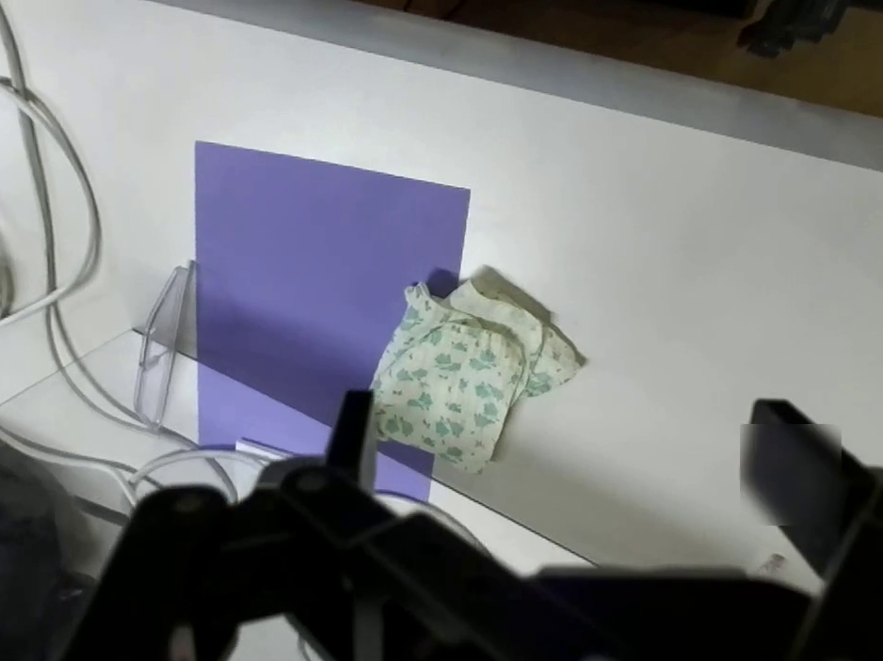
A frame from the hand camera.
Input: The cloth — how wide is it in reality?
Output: 129 millimeters
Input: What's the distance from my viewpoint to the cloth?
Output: 609 millimeters
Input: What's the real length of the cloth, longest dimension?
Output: 193 millimeters
